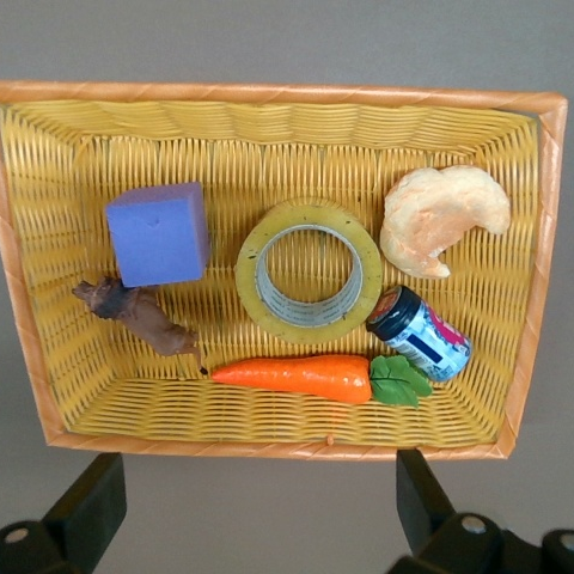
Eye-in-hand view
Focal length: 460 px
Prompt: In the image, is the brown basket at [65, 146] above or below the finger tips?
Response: Above.

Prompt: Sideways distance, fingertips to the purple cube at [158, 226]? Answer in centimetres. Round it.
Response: left: 8

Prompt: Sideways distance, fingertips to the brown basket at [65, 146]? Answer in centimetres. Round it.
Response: left: 16

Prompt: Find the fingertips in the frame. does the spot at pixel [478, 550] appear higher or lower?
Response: Lower.

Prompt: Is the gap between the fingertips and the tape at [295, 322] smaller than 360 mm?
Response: Yes.

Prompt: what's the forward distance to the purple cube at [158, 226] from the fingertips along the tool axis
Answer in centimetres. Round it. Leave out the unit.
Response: 17

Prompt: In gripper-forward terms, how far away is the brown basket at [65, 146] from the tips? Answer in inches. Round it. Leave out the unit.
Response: 8

